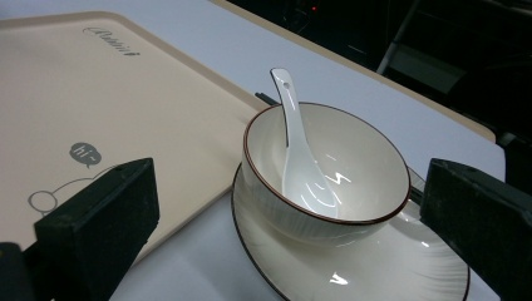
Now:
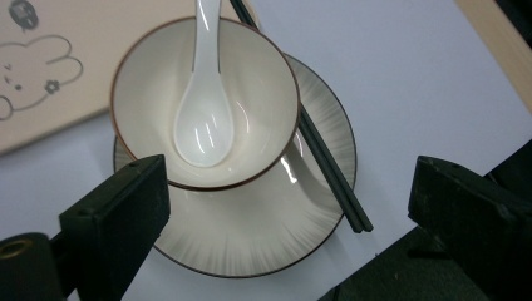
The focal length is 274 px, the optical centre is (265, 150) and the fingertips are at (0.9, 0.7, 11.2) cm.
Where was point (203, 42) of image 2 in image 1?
[292, 120]
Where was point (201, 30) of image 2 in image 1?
[289, 111]
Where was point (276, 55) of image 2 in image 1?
[355, 120]
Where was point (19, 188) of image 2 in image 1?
out of view
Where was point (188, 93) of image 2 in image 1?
[287, 164]
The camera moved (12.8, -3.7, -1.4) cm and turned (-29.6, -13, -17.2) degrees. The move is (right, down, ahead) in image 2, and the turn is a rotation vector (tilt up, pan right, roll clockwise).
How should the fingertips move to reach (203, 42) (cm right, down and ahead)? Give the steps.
Match in image 1: (292, 120)
Lens distortion: small
Without the rotation = (292, 120) rotated by (29.6, 13, 17.2) degrees = (407, -29)
Shift in x = 407 - 203 = 204 px
Pixels from centre = 407 - 265 = 142 px
Depth = (focal length * move right - pixels from centre * move ahead) / shift = (274 * 12.8 - 142 * (-1.4)) / 204 = (3507.2 - (-198.8)) / 204 = 3706 / 204 = 18.2 cm
Right of the camera = (x - centre x) * depth / focal length = (203 - 265) * 18.2 / 274 = -4.1 cm
Down from the camera = (y - centre y) * depth / focal length = (42 - 150) * 18.2 / 274 = -7.2 cm
Offset = (right, down, depth) - fingertips = (-4.1, -7.2, 18.2) - (0.9, 0.7, 11.2) = (-5.0, -7.9, 7.0) cm
Between the fingers? no
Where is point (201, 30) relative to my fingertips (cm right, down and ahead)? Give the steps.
Match in image 1: (289, 111)
Lens distortion: small
Without the rotation = (289, 111) rotated by (29.6, 13, 17.2) degrees = (409, -44)
Shift in x = 409 - 201 = 208 px
Pixels from centre = 409 - 265 = 144 px
Depth = (focal length * move right - pixels from centre * move ahead) / shift = (274 * 12.8 - 144 * (-1.4)) / 208 = (3507.2 - (-201.6)) / 208 = 3708.8 / 208 = 17.8 cm
Right of the camera = (x - centre x) * depth / focal length = (201 - 265) * 17.8 / 274 = -4.2 cm
Down from the camera = (y - centre y) * depth / focal length = (30 - 150) * 17.8 / 274 = -7.8 cm
Offset = (right, down, depth) - fingertips = (-4.2, -7.8, 17.8) - (0.9, 0.7, 11.2) = (-5.1, -8.5, 6.6) cm
Between the fingers? no
